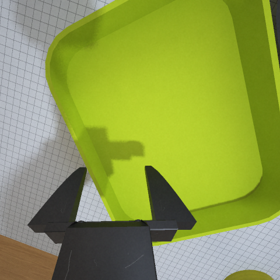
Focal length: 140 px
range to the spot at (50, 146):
19.3 centimetres.
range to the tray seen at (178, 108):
18.3 centimetres.
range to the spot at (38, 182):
20.7 centimetres.
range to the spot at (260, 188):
20.8 centimetres.
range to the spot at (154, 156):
19.8 centimetres.
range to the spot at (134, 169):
20.2 centimetres.
